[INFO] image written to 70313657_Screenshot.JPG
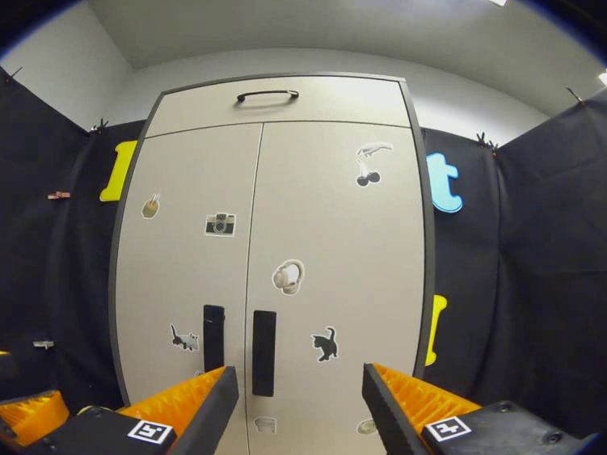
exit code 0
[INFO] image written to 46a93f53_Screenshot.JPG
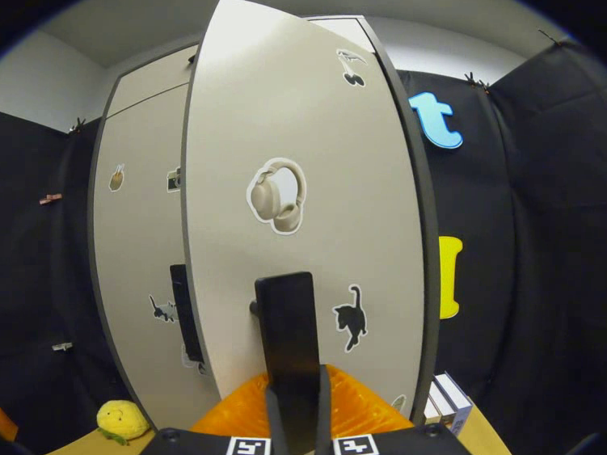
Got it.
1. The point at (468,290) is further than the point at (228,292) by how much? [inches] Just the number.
16.2
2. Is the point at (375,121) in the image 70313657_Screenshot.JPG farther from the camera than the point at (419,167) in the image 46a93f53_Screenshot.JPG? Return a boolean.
True
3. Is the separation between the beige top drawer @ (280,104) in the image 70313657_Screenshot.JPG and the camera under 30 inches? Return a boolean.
True
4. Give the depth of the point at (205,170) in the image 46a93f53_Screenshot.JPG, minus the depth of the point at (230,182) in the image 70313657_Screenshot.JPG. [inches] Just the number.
-11.6
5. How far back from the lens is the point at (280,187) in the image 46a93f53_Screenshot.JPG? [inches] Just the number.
4.5
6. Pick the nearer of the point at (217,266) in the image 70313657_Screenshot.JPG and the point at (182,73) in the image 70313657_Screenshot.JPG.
point at (217,266) in the image 70313657_Screenshot.JPG
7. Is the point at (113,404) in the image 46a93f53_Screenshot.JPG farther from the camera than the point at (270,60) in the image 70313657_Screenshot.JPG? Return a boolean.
False
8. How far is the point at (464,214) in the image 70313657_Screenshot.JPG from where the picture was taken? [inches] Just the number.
36.0
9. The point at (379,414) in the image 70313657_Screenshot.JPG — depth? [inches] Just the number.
3.6
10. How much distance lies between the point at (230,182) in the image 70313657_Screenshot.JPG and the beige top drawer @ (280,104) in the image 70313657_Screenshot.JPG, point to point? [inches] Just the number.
7.6
